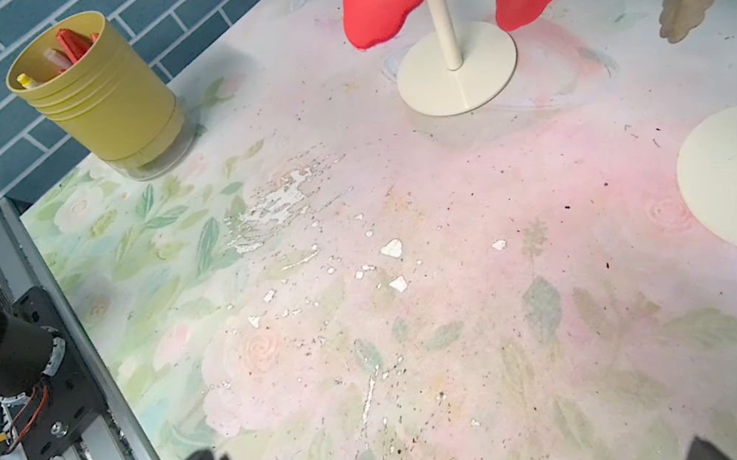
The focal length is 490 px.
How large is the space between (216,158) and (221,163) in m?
0.01

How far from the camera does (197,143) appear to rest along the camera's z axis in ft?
2.19

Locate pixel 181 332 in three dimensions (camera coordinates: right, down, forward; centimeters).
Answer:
(-17.7, 9.0, 52.3)

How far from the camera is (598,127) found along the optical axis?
445 mm

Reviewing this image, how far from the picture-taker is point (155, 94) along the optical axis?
24.28 inches

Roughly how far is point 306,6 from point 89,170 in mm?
367

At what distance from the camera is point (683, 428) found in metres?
0.32

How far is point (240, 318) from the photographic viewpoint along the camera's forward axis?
50.3 centimetres

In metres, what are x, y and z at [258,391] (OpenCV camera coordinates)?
(-0.090, 0.127, 0.457)

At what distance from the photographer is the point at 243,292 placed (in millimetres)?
518

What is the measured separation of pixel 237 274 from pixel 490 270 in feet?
0.85

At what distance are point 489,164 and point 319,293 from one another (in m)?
0.20

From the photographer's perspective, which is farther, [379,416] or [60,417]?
[60,417]

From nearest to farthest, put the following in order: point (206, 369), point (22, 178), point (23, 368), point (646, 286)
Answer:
point (646, 286) → point (206, 369) → point (23, 368) → point (22, 178)

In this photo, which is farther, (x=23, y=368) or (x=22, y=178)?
(x=22, y=178)

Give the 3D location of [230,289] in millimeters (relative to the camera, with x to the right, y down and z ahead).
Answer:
(-132, 53, 525)

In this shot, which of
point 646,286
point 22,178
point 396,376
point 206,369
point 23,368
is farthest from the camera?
point 22,178

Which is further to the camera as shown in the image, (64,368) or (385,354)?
(64,368)

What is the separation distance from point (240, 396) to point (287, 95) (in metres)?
0.35

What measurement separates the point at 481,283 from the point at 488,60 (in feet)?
0.82

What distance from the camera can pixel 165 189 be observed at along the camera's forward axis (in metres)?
0.64

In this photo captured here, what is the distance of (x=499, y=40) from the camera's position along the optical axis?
1.773 ft

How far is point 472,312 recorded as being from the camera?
0.41 metres
